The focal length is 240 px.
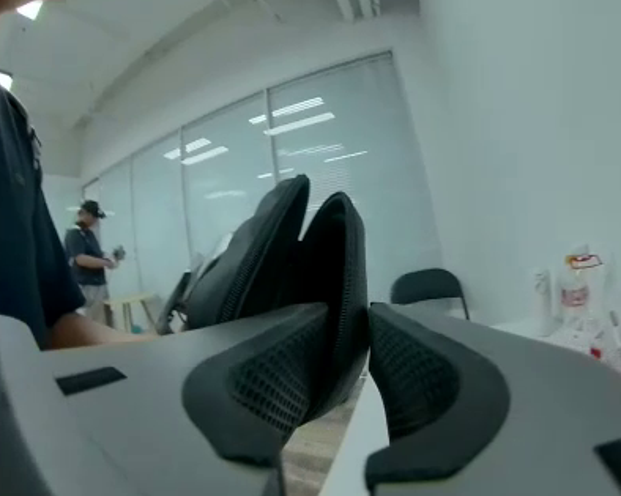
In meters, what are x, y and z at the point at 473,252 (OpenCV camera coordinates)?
(1.017, 0.075, 1.313)

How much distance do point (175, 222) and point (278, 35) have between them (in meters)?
2.169

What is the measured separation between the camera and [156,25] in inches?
67.89

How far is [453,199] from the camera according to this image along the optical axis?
132.3 centimetres

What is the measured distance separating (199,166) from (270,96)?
0.996 meters

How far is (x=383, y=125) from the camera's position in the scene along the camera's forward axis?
57.82 inches

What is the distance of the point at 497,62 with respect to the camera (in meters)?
0.481

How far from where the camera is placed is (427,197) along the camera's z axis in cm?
143.0

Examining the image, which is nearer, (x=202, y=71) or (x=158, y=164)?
(x=202, y=71)

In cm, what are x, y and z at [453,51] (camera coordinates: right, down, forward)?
(73.1, -100.1, 81.6)

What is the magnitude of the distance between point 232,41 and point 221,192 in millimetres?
1602

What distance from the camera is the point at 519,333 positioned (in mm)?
577

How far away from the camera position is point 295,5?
5.070 ft

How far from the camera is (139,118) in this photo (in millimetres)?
2546

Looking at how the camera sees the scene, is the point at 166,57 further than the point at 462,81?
Yes

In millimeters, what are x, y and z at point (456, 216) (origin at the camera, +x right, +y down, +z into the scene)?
(921, -166, 1333)

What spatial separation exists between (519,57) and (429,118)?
1018mm

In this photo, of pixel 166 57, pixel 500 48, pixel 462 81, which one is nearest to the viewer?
pixel 500 48

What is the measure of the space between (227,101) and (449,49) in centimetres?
194.8

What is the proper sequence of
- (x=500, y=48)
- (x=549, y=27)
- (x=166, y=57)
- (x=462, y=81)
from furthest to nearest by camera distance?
(x=166, y=57)
(x=462, y=81)
(x=500, y=48)
(x=549, y=27)

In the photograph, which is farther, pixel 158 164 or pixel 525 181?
pixel 158 164

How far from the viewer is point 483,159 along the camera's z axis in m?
0.906

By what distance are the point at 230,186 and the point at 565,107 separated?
2239mm
